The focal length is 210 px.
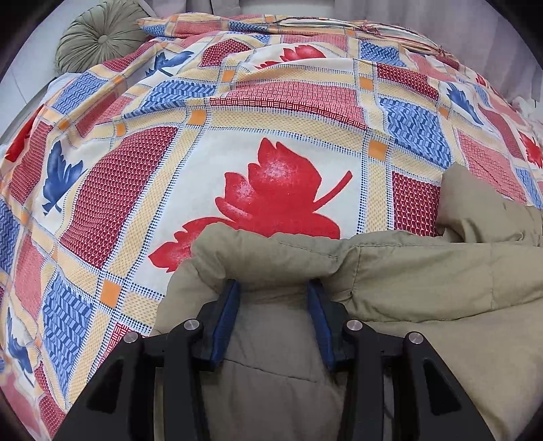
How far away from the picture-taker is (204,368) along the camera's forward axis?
0.208 feet

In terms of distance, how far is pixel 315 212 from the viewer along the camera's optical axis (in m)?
0.15

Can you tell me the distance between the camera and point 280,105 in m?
0.16

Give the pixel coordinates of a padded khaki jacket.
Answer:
(424, 271)

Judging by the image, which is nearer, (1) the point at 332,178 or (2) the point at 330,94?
(1) the point at 332,178

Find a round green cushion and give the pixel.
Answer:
(98,37)

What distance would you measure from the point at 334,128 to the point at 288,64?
0.400ft

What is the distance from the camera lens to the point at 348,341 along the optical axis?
0.07m

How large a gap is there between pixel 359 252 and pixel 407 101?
0.750 feet

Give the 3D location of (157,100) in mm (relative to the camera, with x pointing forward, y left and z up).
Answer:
(201, 149, 169)

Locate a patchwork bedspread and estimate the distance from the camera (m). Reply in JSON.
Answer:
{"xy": [288, 142], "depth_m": 0.166}

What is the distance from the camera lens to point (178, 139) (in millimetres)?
170

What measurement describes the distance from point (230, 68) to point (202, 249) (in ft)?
0.78

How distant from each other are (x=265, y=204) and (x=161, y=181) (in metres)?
0.09

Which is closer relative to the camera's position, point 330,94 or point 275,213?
point 275,213

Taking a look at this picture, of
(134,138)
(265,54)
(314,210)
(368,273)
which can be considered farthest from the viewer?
(265,54)

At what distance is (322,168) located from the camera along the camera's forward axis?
0.16 metres

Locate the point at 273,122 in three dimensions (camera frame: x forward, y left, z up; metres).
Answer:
(0.169, 0.000, 0.098)

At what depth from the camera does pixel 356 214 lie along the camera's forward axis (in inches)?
5.84

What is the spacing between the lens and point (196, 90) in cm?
21.0
